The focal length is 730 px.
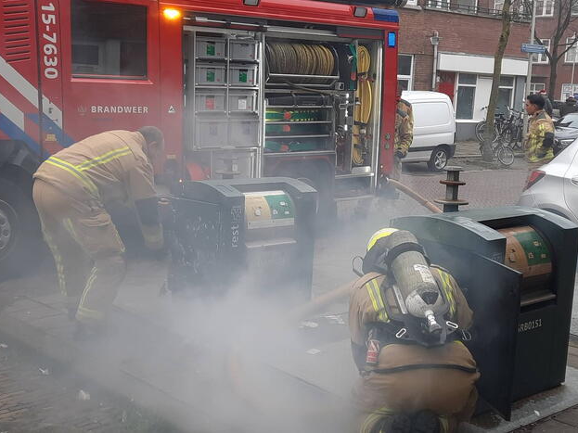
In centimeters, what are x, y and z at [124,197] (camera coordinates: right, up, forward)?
(-123, 15, 550)

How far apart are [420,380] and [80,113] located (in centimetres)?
505

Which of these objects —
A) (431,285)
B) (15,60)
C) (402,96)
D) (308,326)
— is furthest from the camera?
(402,96)

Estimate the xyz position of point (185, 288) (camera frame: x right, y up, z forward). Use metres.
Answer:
(-0.77, -0.53, 5.41)

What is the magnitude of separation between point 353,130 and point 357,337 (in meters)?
6.57

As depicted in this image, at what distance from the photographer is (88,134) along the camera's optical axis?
23.8 ft

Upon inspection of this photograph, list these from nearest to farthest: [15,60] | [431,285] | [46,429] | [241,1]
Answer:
[431,285] < [46,429] < [15,60] < [241,1]

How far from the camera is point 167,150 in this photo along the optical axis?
7831 mm

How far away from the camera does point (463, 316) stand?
11.8 feet

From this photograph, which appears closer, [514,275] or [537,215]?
[514,275]

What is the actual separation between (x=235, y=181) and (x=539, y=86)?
38053 mm

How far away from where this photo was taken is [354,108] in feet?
32.3

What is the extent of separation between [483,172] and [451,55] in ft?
30.8

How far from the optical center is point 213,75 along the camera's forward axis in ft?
26.7

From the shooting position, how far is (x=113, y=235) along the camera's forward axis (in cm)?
537

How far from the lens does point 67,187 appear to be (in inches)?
204

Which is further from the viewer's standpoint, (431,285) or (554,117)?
(554,117)

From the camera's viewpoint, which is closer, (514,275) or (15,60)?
(514,275)

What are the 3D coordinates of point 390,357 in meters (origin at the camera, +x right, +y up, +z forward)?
(0.45, -0.63, 3.28)

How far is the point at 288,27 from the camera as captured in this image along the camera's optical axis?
871cm

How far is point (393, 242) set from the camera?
11.6ft

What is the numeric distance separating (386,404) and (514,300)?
3.11 feet

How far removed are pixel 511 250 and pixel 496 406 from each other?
2.82ft
